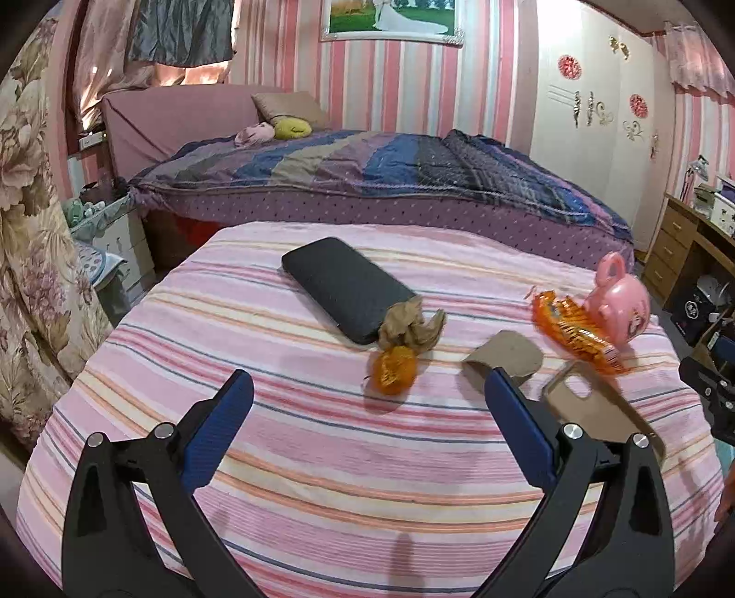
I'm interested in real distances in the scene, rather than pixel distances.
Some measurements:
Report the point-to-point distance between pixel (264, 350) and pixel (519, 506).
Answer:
22.6cm
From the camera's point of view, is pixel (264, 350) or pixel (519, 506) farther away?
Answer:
pixel (264, 350)
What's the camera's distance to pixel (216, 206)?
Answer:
89.1cm
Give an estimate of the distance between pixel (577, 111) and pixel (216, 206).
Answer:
242.5cm
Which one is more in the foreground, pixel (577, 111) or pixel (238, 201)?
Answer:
pixel (238, 201)
